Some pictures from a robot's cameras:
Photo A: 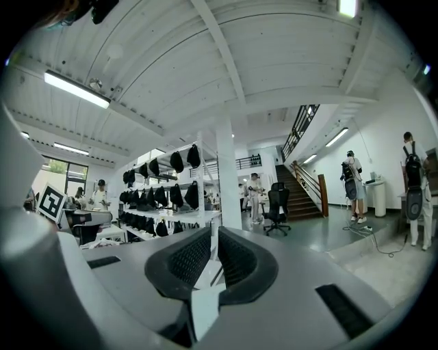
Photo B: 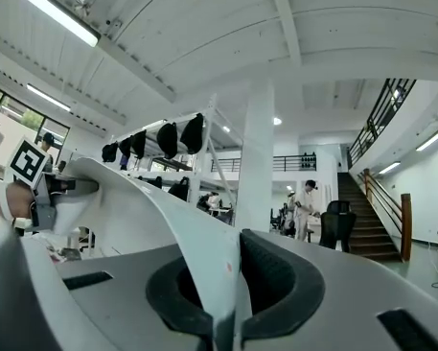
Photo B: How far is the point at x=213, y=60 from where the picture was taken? I'd estimate 1.44 m.
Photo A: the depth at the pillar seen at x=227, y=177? Somewhere near 1.43 m.
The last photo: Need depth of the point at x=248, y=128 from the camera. Roughly 1.25 m from the viewpoint.
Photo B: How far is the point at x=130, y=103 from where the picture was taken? Close to 2.56 m.
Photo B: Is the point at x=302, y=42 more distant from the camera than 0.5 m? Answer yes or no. yes
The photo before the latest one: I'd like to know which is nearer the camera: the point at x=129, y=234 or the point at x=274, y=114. The point at x=129, y=234 is nearer the lens.
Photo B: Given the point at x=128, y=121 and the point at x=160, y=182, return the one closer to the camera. It looks like the point at x=160, y=182 is nearer.
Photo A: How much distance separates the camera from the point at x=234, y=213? About 1.32 m from the camera.
